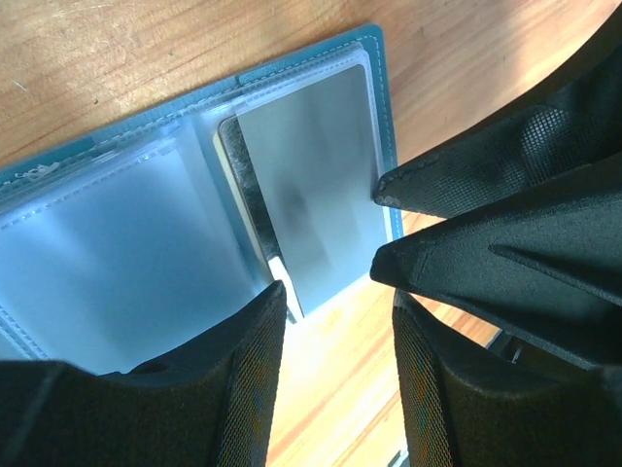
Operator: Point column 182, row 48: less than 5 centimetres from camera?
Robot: No.
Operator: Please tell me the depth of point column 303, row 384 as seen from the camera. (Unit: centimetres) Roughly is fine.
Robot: It's roughly 20 centimetres from the lens.
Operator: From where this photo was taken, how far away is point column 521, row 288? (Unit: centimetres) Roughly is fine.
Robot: Roughly 12 centimetres from the viewpoint.
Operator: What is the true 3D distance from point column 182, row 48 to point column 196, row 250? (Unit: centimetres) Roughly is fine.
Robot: It's about 6 centimetres.
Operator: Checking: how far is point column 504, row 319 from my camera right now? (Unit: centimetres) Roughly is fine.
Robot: It's 12 centimetres away.
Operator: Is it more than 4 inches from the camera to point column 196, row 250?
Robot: Yes.
